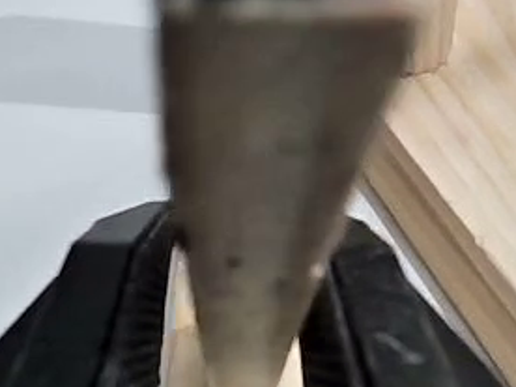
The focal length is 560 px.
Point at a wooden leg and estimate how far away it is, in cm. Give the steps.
Position in the image: (281, 114)
Endpoints: (161, 87), (395, 87)
Size in the image = 395 − 161 = 234 px
Actual size ≈ 1.5 cm
Depth = focal length × actual size / size in the image = 560 × 1.5 / 234 = 3.6 cm
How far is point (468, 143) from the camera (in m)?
0.16
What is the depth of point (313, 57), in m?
0.03
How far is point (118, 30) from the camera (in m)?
0.21
